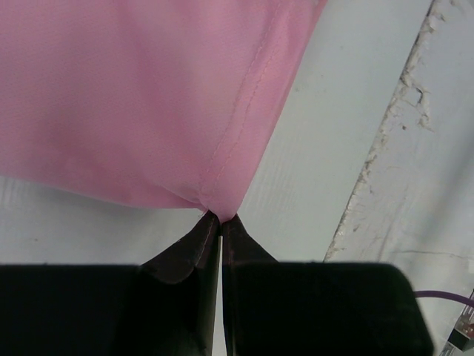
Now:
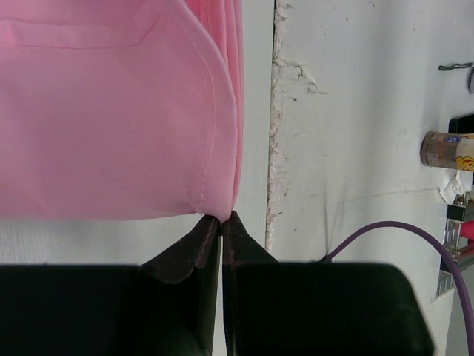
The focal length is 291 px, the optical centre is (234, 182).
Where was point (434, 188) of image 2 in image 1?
[471, 258]
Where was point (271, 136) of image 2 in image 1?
[366, 162]
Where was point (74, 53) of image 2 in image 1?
out of view
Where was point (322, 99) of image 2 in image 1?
[426, 136]
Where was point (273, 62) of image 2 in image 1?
[400, 78]
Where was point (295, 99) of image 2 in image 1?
[404, 128]
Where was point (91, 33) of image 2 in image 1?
out of view
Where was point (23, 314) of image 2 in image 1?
on the gripper
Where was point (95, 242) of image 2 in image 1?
[149, 234]
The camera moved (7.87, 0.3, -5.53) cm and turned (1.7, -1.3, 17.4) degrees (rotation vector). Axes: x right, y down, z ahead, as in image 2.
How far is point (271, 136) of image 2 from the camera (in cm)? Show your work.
Same point in image 1: (366, 162)
Lens distortion: small
Without the rotation = (366, 162) rotated by (-1.7, 1.3, -17.4) degrees = (363, 131)
Disparity in x = 363 - 271 = 92 px
Pixels from centre = 363 - 234 = 129 px
Depth = (focal length * move right - pixels from centre * move ahead) / disparity = (291 * 7.87 - 129 * (-5.53)) / 92 = (2290.17 - (-713.37)) / 92 = 3003.54 / 92 = 32.6 cm
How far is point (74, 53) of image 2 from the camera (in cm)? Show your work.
Same point in image 1: out of view, so can't triangulate
Depth: about 20.6 cm
